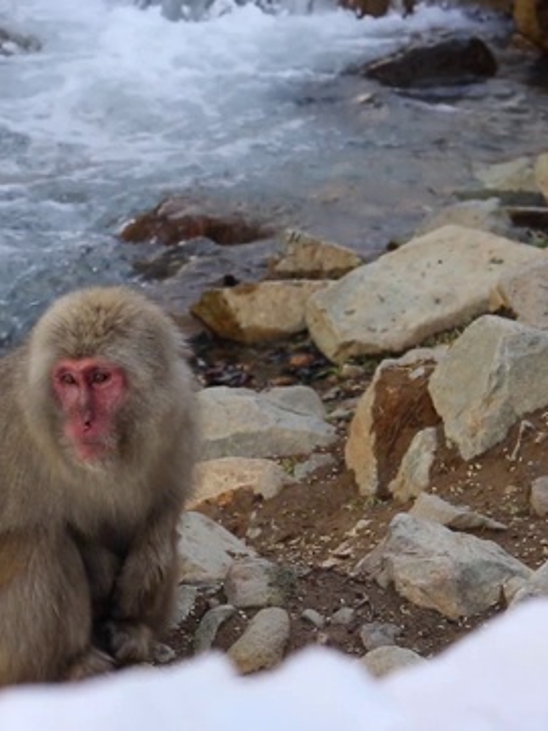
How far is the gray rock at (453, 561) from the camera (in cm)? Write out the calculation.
Edge pixels: (390, 520), (530, 575)
Real size ≈ 31.4 cm
Apparent size = √((530 − 390)² + (575 − 520)²) = 150 px
Focal length ≈ 1670 px
Depth = focal length × real size / apparent size = 1670 × 31.4 / 150 = 349.6 cm
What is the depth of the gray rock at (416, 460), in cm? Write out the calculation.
Edge pixels: (436, 428), (399, 502)
Real size ≈ 21.9 cm
Apparent size = √((436 − 399)² + (502 − 428)²) = 83 px
Depth = focal length × real size / apparent size = 1670 × 21.9 / 83 = 440.6 cm
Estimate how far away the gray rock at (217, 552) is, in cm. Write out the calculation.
Edge pixels: (179, 552), (256, 552)
Real size ≈ 18.9 cm
Apparent size = 256 − 179 = 77 px
Depth = focal length × real size / apparent size = 1670 × 18.9 / 77 = 409.9 cm
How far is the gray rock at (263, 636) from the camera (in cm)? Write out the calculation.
Edge pixels: (285, 610), (240, 672)
Real size ≈ 15.7 cm
Apparent size = √((285 − 240)² + (672 − 610)²) = 77 px
Depth = focal length × real size / apparent size = 1670 × 15.7 / 77 = 340.5 cm
